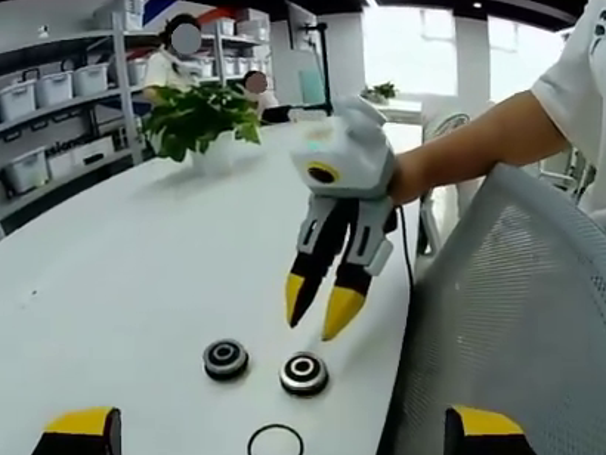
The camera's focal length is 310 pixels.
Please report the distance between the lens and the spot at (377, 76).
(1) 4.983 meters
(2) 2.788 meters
(1)
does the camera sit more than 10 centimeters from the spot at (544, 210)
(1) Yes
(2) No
(1)
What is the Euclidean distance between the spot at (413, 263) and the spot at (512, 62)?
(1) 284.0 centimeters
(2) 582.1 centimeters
(2)
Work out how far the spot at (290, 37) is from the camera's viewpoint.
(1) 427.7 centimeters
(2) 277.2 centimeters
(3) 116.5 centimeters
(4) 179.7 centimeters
(4)
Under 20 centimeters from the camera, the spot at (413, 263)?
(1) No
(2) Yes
(1)
